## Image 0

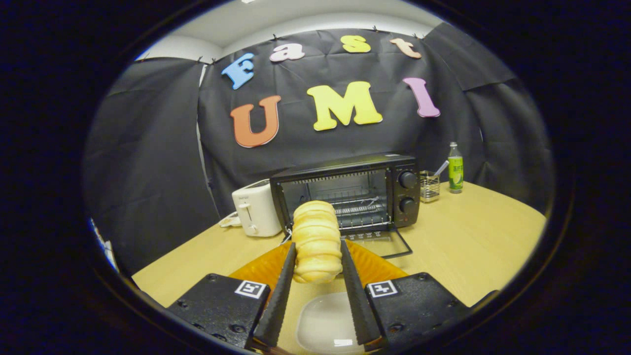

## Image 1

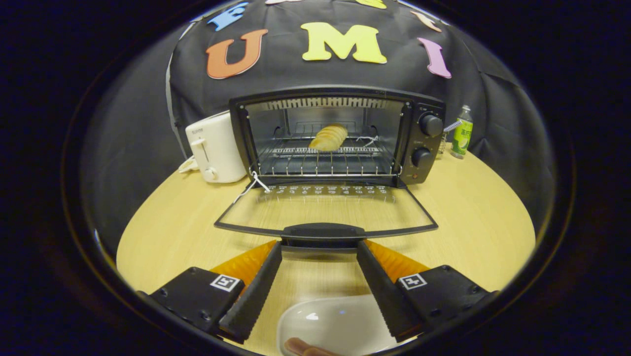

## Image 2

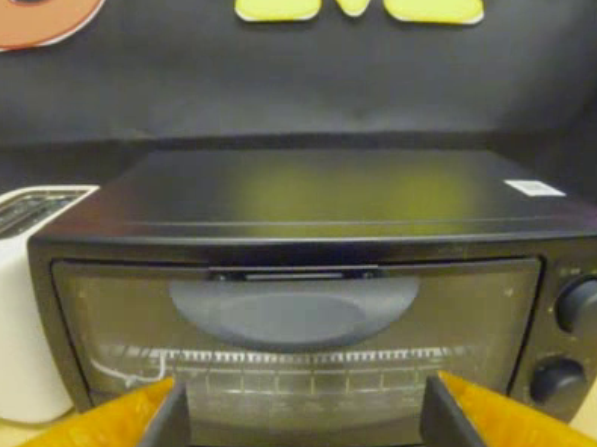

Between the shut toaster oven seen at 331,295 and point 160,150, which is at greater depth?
point 160,150
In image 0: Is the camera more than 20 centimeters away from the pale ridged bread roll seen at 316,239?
no
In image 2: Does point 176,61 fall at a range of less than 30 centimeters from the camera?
no
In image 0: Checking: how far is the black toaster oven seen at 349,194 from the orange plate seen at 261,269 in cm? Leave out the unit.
45.7
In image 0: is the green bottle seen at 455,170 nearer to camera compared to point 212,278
no
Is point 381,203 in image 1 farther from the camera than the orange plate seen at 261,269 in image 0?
yes
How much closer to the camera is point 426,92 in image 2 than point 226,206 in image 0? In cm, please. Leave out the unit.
23.8
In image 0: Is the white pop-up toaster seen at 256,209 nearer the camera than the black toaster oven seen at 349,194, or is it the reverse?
white pop-up toaster
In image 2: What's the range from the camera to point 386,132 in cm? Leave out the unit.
62.3
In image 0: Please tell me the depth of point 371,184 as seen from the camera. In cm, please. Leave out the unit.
49.1
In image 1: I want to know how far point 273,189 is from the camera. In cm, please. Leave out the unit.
28.3
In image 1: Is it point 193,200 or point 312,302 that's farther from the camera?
point 193,200
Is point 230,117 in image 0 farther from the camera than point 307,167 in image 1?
yes
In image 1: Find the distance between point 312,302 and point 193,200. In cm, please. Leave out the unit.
31.0
